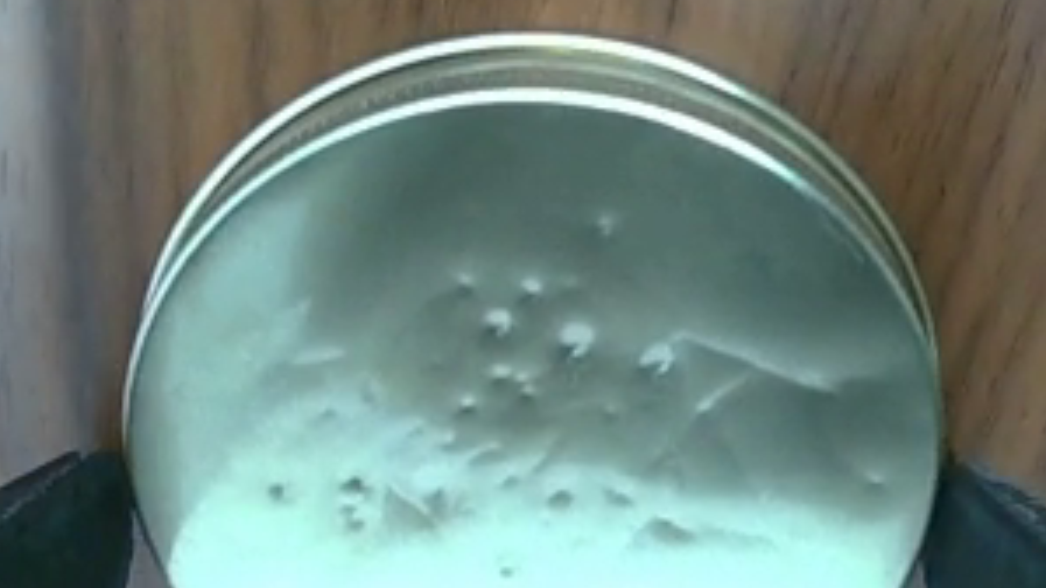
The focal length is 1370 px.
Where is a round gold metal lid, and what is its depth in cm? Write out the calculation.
Location: (533, 407)
Edge pixels: (127, 406), (939, 406)
Span in pixels = 939 - 127 = 812 px
Real span ≈ 7.9 cm
Distance from the camera = focal length × real span / span in pixels = 1370 × 7.9 / 812 = 13.3 cm
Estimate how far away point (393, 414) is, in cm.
12.9
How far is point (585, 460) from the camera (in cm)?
13.1
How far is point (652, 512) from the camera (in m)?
0.133
